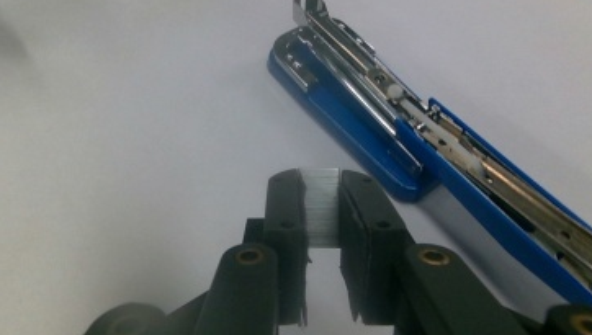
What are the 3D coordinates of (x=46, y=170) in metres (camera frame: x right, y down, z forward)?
(-0.144, 0.002, 0.200)

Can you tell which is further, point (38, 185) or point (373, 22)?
point (373, 22)

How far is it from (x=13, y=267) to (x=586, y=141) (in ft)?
1.02

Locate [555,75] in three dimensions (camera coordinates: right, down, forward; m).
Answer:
(0.162, -0.057, 0.226)

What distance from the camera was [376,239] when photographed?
0.234 feet

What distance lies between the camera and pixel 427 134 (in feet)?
0.55

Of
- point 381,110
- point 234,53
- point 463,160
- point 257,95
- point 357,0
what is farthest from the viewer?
point 357,0

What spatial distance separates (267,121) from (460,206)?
11.6 centimetres

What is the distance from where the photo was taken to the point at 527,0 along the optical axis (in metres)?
0.26

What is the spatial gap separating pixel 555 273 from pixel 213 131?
0.18 meters

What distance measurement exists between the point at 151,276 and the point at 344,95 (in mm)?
138

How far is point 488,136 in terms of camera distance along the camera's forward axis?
205mm

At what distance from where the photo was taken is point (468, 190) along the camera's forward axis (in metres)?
0.15

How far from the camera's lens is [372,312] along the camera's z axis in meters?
0.07

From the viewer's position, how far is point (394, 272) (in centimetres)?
7.0

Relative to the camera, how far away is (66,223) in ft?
0.60

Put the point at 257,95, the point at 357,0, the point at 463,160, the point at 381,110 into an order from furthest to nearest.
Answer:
1. the point at 357,0
2. the point at 257,95
3. the point at 381,110
4. the point at 463,160

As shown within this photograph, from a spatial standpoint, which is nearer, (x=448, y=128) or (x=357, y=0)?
(x=448, y=128)

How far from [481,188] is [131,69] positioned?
224 millimetres

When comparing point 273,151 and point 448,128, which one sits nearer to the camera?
point 448,128

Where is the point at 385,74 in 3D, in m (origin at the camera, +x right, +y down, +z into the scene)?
(0.046, -0.049, 0.188)

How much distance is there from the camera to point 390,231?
72mm

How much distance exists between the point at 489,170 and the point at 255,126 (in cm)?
12.4
